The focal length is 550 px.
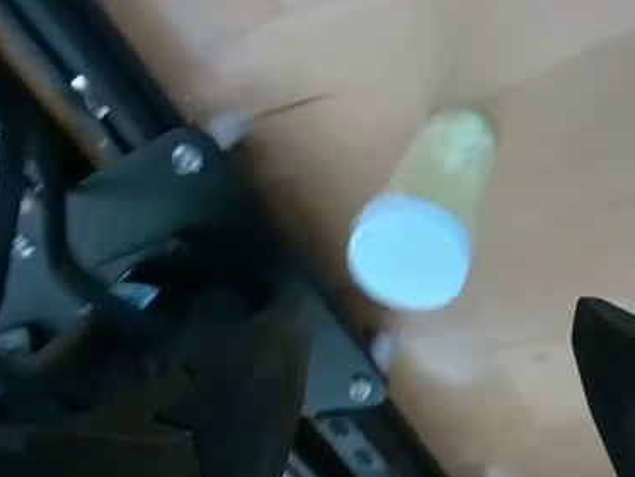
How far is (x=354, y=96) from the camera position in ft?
0.570

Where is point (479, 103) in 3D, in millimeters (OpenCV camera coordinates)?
(48, -40, 158)

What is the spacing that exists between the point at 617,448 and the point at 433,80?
112 mm

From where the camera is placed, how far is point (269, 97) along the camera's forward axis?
187 mm

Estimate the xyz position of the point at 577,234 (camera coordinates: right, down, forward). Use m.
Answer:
(0.085, -0.001, 0.169)

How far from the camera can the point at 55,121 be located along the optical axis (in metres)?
0.225

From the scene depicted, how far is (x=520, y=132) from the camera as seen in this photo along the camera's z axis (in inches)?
6.20

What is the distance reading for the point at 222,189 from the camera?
0.610 ft

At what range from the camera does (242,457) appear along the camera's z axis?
7.3 centimetres

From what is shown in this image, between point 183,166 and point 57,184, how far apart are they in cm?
5.7

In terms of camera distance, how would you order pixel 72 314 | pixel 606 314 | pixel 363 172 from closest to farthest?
pixel 606 314 → pixel 363 172 → pixel 72 314

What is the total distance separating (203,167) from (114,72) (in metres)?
0.045

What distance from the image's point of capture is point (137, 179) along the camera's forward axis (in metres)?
0.197

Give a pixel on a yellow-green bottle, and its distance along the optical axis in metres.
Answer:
(424, 213), 0.117 metres

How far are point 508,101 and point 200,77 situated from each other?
0.104 meters

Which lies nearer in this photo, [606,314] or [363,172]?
[606,314]

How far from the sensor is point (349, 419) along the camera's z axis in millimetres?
236

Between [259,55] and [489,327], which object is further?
[489,327]
